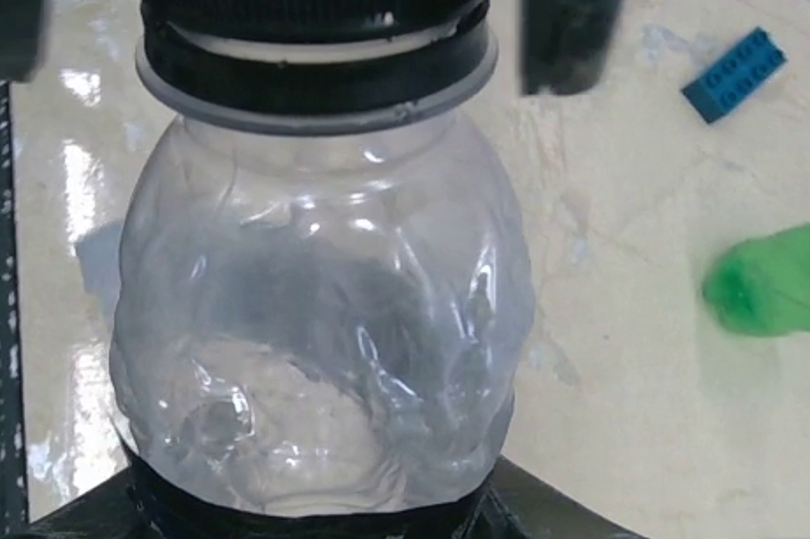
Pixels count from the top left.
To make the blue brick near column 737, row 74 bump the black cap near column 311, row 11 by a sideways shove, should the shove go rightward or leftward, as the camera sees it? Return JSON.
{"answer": "leftward"}

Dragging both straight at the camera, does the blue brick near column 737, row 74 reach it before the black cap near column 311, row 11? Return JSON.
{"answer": "no"}

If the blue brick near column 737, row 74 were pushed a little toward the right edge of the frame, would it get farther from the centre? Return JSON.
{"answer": "yes"}

